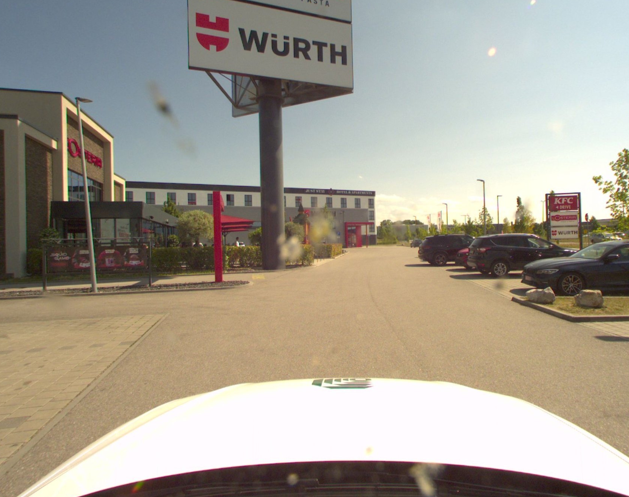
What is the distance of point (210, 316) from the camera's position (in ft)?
25.4

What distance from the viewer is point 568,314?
6.64 meters

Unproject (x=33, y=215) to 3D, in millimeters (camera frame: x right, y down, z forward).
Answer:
(-13495, -1581, 18425)

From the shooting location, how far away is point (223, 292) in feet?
37.7

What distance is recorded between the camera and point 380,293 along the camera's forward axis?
1033 cm

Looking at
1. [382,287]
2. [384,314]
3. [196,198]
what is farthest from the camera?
[196,198]

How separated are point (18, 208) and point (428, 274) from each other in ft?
59.7

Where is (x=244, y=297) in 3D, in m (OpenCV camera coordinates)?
(-1.87, 1.33, 10.18)

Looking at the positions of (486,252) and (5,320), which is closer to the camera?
(5,320)

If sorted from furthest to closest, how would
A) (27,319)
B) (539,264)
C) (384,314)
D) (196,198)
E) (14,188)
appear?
(196,198) > (14,188) > (539,264) > (27,319) > (384,314)

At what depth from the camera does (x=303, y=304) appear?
8.79 m

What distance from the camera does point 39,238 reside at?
1790cm

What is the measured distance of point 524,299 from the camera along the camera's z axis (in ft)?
27.5

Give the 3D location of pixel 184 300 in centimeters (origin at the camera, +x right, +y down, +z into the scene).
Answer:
(-343, 136, 1001)

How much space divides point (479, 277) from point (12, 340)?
13.8 meters

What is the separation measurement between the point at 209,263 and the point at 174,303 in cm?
929

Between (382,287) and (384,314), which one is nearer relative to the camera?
(384,314)

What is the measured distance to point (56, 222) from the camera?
19.4 metres

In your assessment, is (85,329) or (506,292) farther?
(506,292)

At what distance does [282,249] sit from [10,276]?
38.9 ft

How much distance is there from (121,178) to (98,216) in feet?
39.1

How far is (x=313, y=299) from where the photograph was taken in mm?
9602

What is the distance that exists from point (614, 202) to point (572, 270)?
11.5m
